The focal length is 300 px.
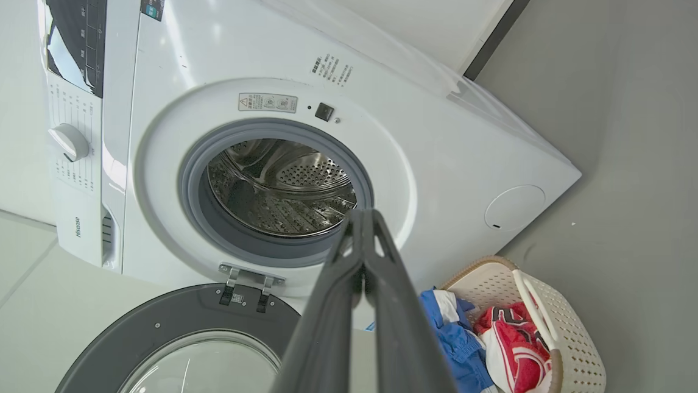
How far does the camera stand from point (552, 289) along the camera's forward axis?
1.532ft

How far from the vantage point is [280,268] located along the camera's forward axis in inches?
26.21

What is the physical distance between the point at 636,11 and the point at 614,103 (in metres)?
0.197

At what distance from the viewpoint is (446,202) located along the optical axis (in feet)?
1.762

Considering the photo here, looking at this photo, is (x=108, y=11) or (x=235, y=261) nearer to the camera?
(x=108, y=11)

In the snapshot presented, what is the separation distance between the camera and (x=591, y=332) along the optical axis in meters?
0.446

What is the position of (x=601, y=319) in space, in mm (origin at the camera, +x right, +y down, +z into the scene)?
(393, 192, 440)

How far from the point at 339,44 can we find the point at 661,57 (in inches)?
22.18

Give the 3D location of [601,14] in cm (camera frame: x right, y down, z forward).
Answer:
(54.9, -39.7, 61.7)

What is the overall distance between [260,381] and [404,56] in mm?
669

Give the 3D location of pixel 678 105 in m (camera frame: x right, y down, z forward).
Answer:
(0.518, -0.144, 0.435)

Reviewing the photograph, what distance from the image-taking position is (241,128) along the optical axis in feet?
1.506

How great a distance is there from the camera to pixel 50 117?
1.446 feet

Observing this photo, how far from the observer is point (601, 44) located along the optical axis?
597mm

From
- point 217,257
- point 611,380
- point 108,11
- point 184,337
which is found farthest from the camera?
point 217,257

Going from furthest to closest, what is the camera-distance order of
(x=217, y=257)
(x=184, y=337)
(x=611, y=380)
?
(x=217, y=257) > (x=184, y=337) > (x=611, y=380)

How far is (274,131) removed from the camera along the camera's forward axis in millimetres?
464

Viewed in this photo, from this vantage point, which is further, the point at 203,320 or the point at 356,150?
the point at 203,320

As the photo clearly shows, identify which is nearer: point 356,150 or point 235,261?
point 356,150

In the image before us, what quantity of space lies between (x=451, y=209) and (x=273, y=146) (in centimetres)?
55.0

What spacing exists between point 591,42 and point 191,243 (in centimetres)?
94.6

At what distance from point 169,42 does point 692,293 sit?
0.739m

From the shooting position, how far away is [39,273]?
1144 mm
